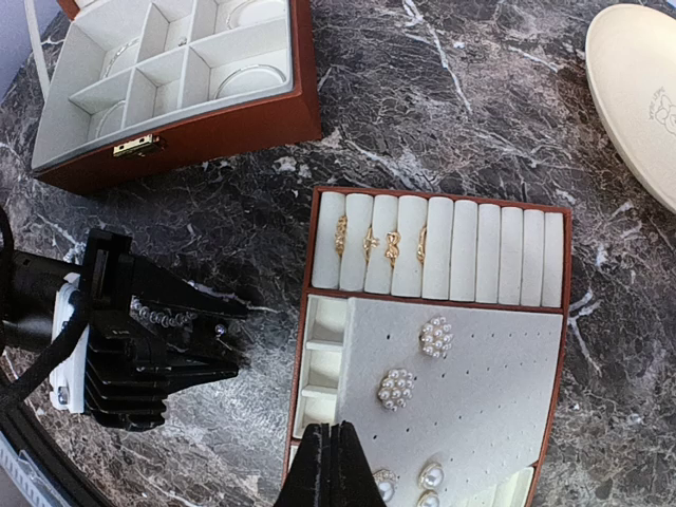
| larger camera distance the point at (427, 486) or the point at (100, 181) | The point at (100, 181) |
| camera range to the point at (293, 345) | 22.3 centimeters |
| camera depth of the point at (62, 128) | 24.6 centimeters |
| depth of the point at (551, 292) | 17.8 centimeters |
